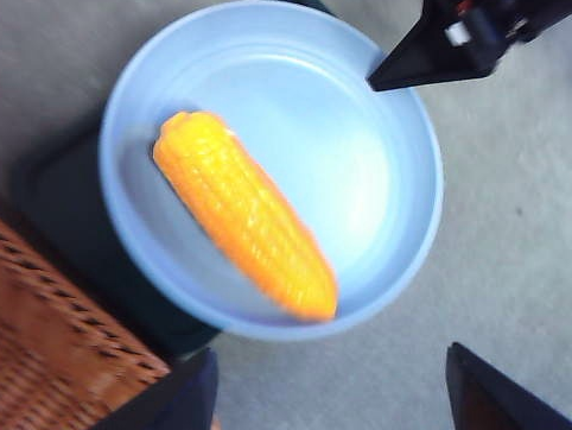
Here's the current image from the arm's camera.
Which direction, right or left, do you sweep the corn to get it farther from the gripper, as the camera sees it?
Left.

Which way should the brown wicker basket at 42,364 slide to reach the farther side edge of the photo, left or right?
Right.

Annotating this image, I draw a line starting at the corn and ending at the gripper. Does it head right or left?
Right.

